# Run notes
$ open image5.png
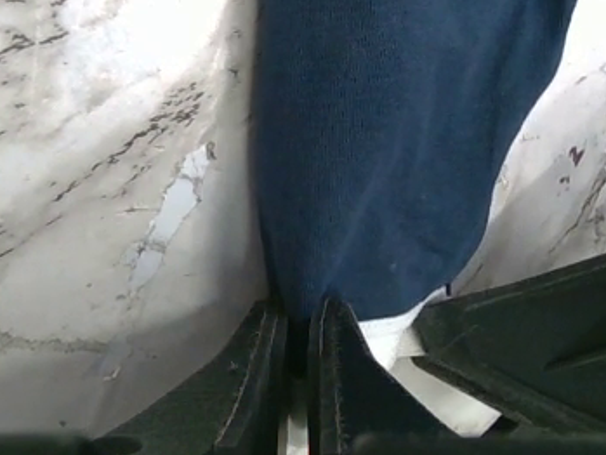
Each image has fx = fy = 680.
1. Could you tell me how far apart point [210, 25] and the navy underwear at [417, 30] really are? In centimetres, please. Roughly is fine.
About 4 cm.
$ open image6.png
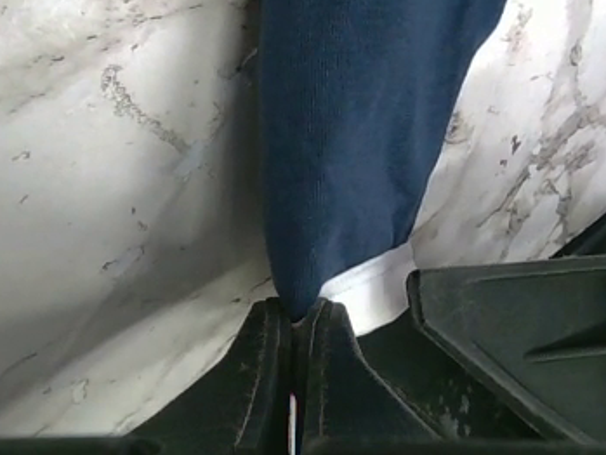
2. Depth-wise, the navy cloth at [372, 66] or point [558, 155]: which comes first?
The navy cloth at [372, 66].
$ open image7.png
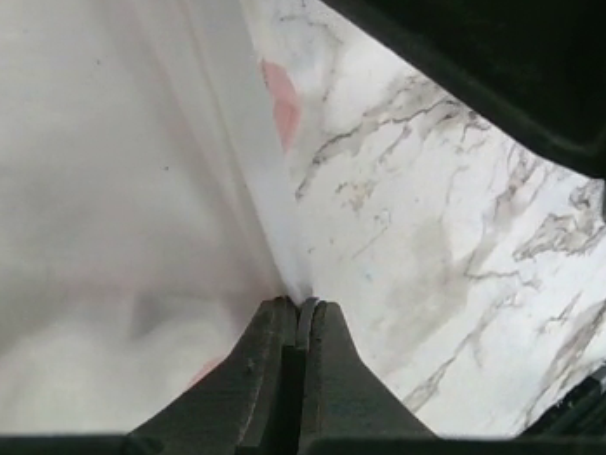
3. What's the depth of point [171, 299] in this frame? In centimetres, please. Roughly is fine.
About 19 cm.
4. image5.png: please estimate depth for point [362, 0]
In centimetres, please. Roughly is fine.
About 13 cm.
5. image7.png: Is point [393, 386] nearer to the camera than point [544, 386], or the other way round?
Point [393, 386].
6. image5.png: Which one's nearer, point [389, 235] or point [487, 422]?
Point [389, 235].
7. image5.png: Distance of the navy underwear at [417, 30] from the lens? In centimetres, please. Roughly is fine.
About 14 cm.
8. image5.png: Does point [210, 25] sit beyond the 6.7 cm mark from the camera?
Yes.
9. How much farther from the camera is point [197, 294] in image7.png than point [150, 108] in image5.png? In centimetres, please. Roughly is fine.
7 cm.
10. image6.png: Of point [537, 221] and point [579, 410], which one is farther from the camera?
Point [537, 221].
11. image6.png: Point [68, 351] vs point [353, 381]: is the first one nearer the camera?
No.
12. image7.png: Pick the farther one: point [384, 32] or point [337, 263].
Point [337, 263].
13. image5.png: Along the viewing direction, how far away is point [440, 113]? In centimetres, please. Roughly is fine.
About 15 cm.
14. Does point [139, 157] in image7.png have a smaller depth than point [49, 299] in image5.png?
No.
